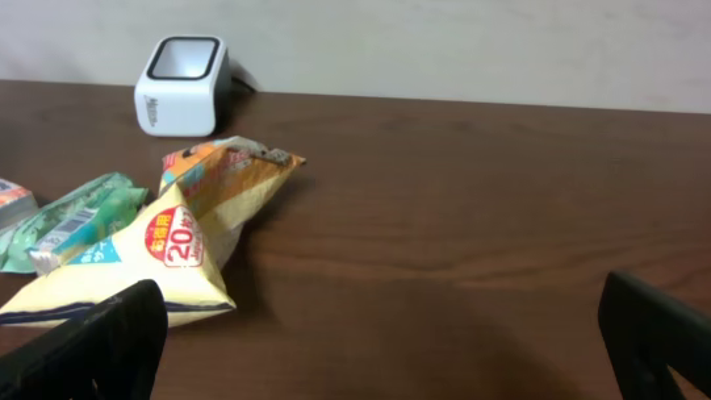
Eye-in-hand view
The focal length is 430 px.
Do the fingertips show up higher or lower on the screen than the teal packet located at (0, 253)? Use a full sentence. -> In the camera image, the fingertips appear lower than the teal packet located at (0, 253).
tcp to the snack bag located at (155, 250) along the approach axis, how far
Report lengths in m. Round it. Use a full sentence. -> For the fingertips to be even with the snack bag located at (155, 250), the arm must advance 0.12 meters.
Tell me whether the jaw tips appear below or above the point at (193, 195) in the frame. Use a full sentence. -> In the frame, the jaw tips are below the point at (193, 195).
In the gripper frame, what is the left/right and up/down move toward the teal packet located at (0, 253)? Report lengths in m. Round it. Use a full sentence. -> Move the gripper 0.26 meters to the left and 0.11 meters down.
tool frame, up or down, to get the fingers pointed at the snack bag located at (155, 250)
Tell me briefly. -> It's down in the gripper's frame.
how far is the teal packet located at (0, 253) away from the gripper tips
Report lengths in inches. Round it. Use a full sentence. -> The Euclidean distance from the gripper fingertips to the teal packet located at (0, 253) is 13 inches.
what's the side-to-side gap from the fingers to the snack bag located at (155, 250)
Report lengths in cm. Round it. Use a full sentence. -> The off-center distance of the snack bag located at (155, 250) from the gripper centerline is 12 centimeters to the left.
